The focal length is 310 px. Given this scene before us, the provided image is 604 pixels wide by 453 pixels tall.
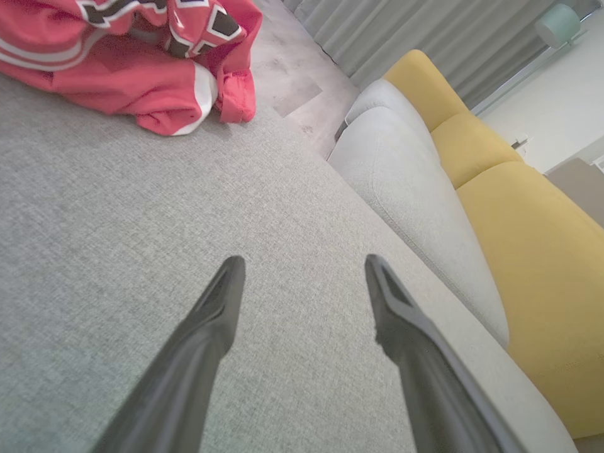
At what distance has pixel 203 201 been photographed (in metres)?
0.197

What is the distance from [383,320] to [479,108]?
377.6cm

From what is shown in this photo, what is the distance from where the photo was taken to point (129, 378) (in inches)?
4.75

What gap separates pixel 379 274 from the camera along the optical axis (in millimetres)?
93

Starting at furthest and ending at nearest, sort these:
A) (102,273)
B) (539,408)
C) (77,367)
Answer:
1. (539,408)
2. (102,273)
3. (77,367)

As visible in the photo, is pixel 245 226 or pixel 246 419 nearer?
pixel 246 419

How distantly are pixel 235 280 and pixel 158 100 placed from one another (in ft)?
0.500

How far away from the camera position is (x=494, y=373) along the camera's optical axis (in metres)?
0.364

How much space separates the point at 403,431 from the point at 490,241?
1116 mm

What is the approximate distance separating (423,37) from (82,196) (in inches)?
147.19

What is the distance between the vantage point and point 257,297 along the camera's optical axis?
182 mm

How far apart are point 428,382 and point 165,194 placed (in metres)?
0.167

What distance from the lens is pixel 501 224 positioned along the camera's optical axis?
3.756 ft

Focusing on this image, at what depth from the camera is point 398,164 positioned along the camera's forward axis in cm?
81.7

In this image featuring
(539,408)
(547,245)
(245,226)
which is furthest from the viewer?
(547,245)

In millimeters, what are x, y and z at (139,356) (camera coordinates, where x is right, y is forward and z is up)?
(-69, 127, -55)

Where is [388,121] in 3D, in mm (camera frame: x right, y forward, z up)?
(341, 1226, 414)

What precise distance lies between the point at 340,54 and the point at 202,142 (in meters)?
3.594

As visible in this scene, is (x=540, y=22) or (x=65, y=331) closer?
(x=65, y=331)

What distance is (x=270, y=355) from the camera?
16.6cm

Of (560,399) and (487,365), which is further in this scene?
(560,399)

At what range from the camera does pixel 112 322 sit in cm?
12.7

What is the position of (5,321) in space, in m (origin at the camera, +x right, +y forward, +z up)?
(-0.107, 0.105, -0.034)
